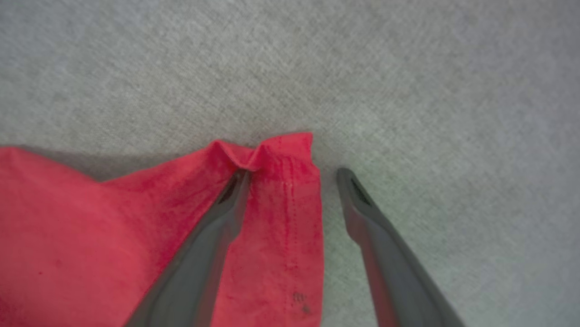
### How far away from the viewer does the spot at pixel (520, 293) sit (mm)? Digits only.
124

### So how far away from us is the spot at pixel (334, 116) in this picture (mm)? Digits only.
79

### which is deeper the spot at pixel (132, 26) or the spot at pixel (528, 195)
spot at pixel (528, 195)

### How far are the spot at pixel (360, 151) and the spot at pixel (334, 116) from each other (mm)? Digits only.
17

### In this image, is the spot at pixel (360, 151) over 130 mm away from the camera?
no

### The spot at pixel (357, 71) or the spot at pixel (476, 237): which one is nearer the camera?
spot at pixel (357, 71)

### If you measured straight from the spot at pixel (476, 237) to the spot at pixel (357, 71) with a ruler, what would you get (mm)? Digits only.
101

